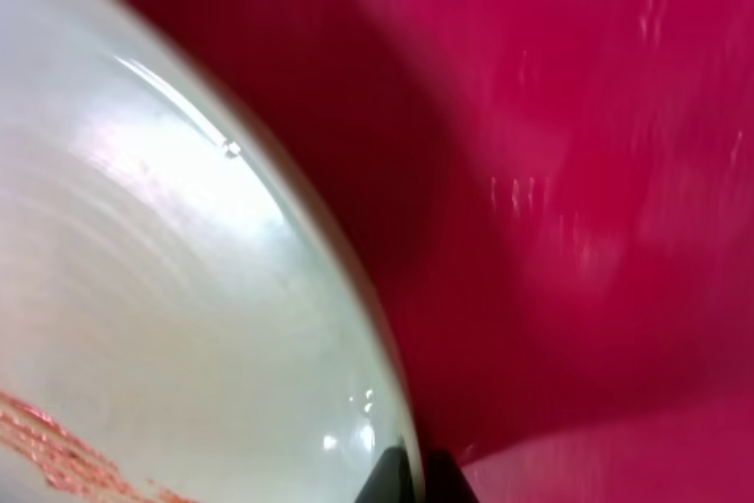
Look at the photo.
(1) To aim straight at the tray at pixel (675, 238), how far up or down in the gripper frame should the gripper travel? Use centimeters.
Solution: 4.6 up
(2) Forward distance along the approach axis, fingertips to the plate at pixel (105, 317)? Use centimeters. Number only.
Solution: 2.3
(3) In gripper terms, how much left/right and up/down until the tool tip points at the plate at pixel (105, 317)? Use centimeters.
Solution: 6.6 to the left / 1.9 up
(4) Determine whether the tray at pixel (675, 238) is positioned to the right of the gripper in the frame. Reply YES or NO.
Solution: YES
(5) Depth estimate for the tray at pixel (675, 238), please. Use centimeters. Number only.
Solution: 7.6
